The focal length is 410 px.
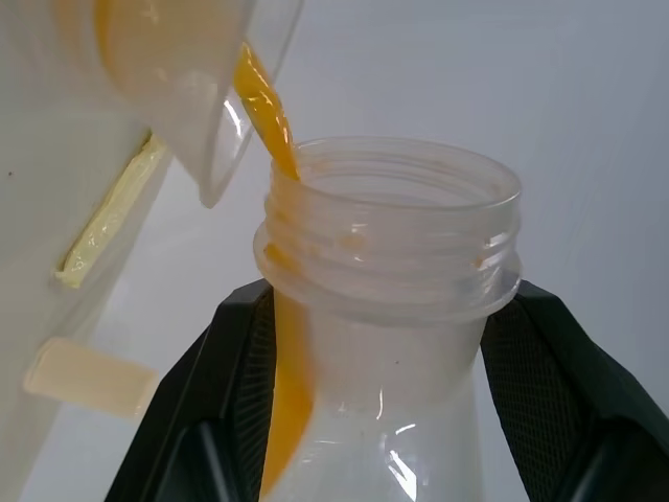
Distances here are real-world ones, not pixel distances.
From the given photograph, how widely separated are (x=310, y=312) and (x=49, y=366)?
0.509 meters

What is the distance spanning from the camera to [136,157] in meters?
0.458

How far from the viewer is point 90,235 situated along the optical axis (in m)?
0.424

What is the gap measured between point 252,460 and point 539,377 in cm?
5.1

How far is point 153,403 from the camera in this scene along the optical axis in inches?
2.47

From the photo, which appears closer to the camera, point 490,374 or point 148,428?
point 148,428

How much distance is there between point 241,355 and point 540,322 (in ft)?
0.170

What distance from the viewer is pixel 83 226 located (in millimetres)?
417

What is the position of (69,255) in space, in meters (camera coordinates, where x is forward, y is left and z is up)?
(0.410, 0.261, -0.007)

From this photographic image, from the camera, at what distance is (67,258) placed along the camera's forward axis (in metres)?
0.410

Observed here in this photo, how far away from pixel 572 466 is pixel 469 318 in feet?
0.093

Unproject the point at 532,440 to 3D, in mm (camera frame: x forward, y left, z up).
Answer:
(71, -35, -33)

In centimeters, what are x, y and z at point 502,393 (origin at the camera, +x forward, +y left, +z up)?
(8.1, -3.4, -2.9)

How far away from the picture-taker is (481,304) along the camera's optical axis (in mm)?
81

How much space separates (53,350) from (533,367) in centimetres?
53.1

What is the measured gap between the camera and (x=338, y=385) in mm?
90

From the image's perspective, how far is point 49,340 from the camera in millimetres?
463

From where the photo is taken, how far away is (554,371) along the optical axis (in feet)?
0.215

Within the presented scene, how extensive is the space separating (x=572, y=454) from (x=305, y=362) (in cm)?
5.0
